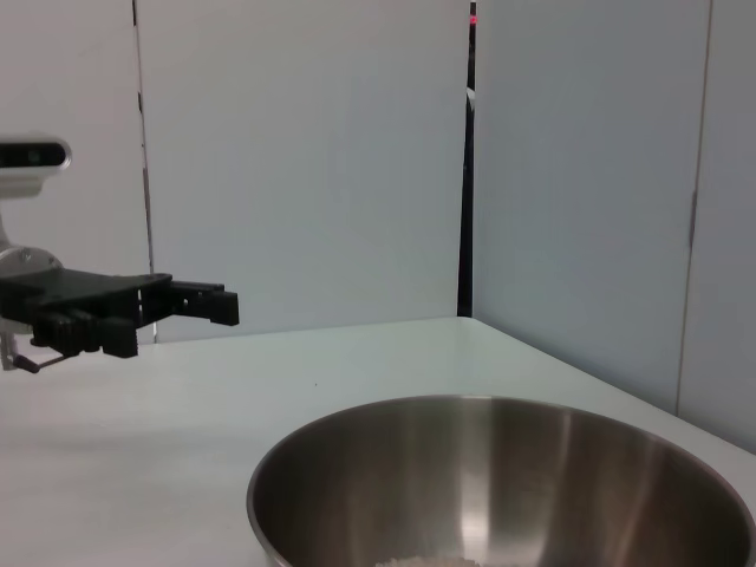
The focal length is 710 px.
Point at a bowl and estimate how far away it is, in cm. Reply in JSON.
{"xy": [474, 462], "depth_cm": 42.4}
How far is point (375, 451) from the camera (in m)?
0.41
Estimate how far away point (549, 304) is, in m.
0.85
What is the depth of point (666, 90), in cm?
64.4
